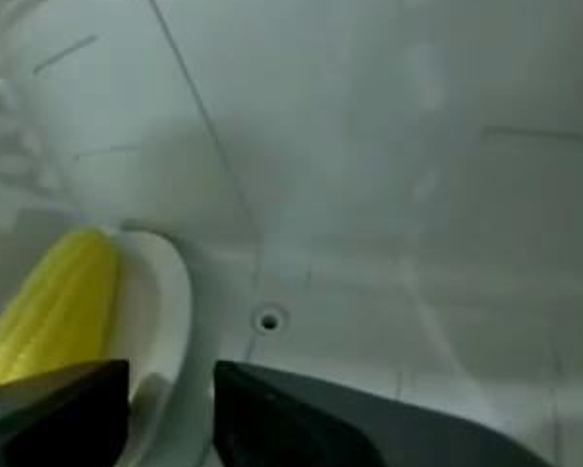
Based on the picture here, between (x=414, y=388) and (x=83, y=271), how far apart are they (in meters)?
0.149

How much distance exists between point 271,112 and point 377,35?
0.156 ft

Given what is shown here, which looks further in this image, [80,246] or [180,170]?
[180,170]

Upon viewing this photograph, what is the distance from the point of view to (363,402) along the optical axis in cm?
7.9

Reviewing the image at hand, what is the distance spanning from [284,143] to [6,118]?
183 mm

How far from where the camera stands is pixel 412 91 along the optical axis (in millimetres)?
101

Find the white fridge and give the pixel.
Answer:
(481, 126)

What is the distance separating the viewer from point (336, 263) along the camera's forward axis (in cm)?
15.2

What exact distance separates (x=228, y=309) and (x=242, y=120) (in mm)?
92

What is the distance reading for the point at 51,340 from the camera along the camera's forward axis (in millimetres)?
84

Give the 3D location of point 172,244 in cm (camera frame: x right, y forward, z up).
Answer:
(-7.2, 17.0, -0.7)

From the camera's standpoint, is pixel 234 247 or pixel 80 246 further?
pixel 234 247

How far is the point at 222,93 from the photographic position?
0.111 meters

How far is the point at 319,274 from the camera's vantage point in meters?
0.155

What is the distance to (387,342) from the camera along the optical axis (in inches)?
5.11

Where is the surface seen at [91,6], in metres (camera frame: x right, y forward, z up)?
(-0.078, 0.087, 0.104)

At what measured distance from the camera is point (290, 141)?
121 mm
